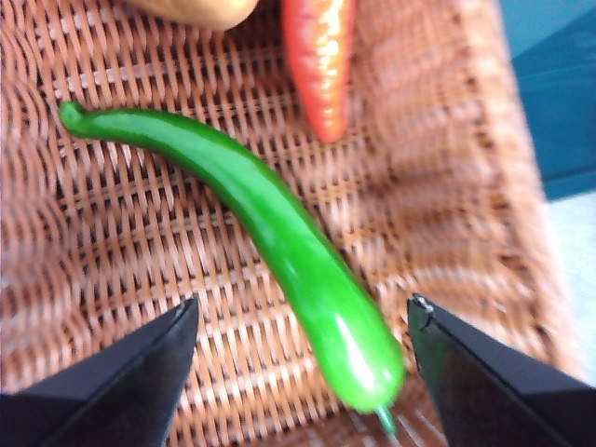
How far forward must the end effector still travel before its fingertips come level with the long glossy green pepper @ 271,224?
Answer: 3.7 cm.
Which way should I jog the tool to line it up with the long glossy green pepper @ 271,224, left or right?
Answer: Left.
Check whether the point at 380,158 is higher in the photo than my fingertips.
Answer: Yes.
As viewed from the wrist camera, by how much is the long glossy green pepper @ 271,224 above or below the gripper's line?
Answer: Up 1.8 cm.
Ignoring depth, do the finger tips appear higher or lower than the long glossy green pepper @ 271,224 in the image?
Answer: Lower.
